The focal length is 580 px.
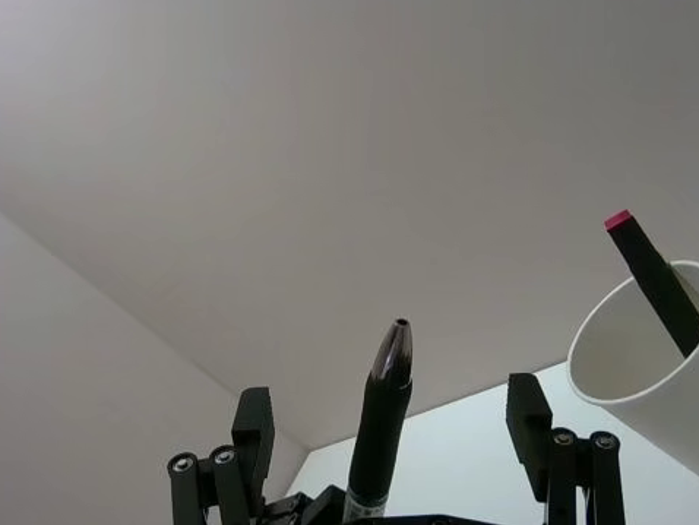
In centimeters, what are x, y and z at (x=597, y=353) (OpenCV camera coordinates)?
(13.6, 5.0, 31.2)

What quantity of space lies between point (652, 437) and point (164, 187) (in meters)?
0.504

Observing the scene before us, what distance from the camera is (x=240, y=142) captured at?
0.515 m

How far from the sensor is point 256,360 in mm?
793

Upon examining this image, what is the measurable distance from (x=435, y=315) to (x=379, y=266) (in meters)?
0.074

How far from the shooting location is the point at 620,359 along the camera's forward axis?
12.30 inches

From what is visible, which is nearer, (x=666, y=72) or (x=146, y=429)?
(x=666, y=72)

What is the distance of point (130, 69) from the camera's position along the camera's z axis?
51.0cm

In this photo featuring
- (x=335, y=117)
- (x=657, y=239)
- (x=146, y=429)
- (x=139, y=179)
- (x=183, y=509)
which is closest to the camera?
(x=183, y=509)

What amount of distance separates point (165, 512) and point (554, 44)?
729 millimetres

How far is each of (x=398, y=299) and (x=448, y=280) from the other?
0.218ft

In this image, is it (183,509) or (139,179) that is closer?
(183,509)

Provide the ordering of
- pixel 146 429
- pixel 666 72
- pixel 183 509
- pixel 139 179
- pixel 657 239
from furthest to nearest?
pixel 146 429
pixel 139 179
pixel 657 239
pixel 666 72
pixel 183 509

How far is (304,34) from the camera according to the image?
0.411 m

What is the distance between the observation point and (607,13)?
0.317 metres

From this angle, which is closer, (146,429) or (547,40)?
(547,40)

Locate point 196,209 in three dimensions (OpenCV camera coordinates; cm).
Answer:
(-16.0, -5.6, 61.2)

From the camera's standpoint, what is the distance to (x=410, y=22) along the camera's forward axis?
1.219ft

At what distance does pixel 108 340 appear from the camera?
32.04 inches

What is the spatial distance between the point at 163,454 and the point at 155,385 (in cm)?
9.3

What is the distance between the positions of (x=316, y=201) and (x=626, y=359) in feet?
0.991

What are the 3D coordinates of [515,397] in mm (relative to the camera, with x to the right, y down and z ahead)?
(48, 39, 166)

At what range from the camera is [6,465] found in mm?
697
